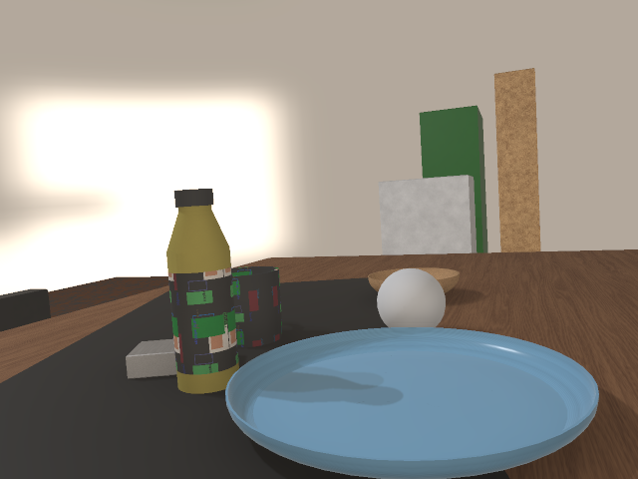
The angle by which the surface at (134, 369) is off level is 90°.
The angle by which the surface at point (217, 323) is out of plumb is 0°.
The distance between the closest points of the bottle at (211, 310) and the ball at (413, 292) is 15 cm.
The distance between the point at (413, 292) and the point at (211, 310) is 19 cm.
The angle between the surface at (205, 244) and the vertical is 21°.
